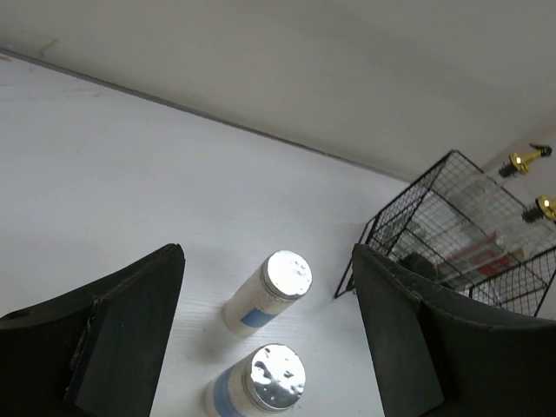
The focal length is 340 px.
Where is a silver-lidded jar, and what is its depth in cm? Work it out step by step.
Pixel: (282, 280)
Edge pixels: (252, 275), (280, 312)
Size in the image = √((280 - 252)² + (312 - 275)²) = 46 px
Actual size ≈ 5.4 cm
Depth = focal length × actual size / size in the image = 340 × 5.4 / 46 = 39.9 cm
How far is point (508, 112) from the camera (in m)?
0.79
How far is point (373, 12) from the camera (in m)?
0.57
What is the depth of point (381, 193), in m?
0.81
